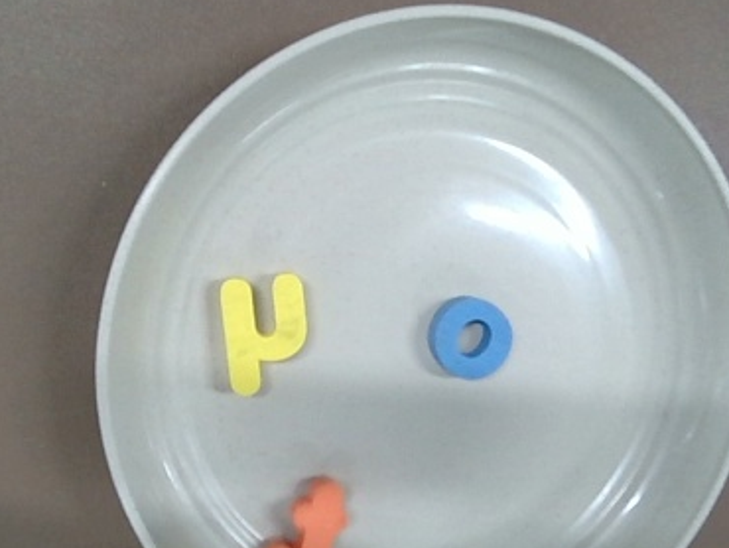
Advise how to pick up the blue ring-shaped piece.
Grip it gently across its outer sides, or pinch one side of the ring with a finger through the hole.
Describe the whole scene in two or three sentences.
A pale, shallow round dish with a raised rim sits on a brownish-grey surface, seen from above, and is partly cut off by the frame. Inside it are a yellow piece shaped like an upside-down letter h on the left and a blue ring to its right. An orange piece is partly visible at the bottom of the picture, and light reflects off the glossy dish.
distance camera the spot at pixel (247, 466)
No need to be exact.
That's 0.22 m.
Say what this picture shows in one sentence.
A pale round dish holds a yellow letter-like shape and a blue ring, with part of an orange piece visible at the bottom edge.
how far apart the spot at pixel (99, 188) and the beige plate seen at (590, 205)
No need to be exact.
~0.15 m
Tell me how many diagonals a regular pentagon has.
A regular pentagon has five diagonals.
